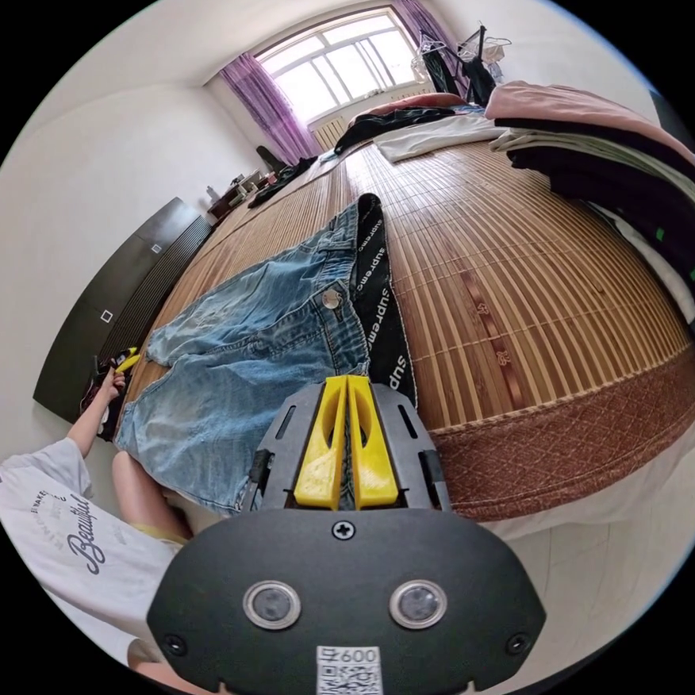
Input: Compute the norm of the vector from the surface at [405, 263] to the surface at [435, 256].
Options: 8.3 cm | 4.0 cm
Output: 4.0 cm
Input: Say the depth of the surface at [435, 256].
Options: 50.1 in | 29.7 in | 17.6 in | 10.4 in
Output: 10.4 in
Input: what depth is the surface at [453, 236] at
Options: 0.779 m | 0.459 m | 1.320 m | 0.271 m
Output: 0.271 m
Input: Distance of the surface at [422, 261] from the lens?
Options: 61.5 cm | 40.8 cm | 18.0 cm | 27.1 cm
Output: 27.1 cm
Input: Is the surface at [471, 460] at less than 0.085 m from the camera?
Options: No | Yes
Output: No
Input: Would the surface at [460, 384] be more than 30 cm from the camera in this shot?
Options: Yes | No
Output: No
